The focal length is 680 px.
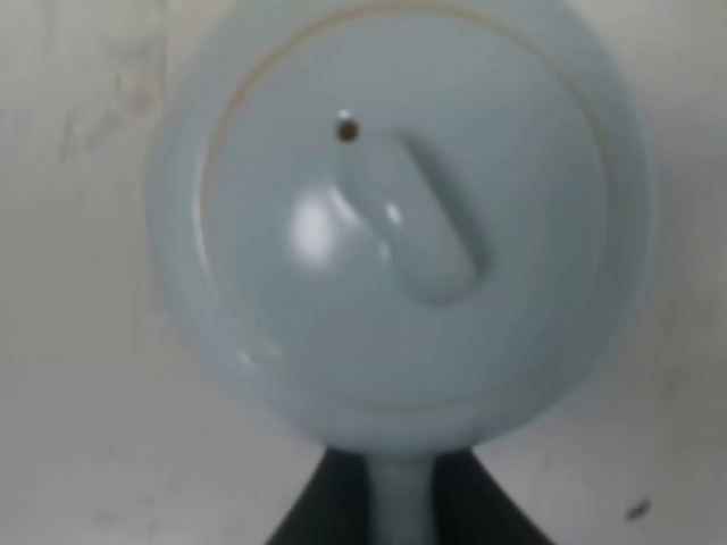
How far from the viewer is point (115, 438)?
0.234 m

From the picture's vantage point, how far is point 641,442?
0.861 feet

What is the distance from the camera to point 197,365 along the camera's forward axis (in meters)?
0.228

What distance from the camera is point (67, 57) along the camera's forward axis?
18.8cm

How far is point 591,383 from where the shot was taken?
0.817 feet

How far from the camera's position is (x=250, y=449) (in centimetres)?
24.2

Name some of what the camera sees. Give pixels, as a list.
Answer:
- knobbed lid (398,217)

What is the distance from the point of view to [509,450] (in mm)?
256

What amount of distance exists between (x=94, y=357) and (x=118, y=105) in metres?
0.081

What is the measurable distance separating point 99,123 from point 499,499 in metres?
0.156

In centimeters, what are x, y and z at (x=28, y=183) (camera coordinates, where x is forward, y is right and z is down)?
(20.0, -9.6, -2.7)

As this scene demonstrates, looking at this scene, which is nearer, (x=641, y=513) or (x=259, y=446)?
(x=259, y=446)

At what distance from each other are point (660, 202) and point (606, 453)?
9.9 cm

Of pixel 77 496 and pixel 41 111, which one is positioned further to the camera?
pixel 77 496

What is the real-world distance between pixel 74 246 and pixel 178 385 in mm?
56

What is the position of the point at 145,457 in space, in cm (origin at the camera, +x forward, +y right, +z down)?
(23.8, -7.5, 6.2)

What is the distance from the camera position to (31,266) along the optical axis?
0.209 metres

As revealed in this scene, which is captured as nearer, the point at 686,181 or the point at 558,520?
the point at 686,181
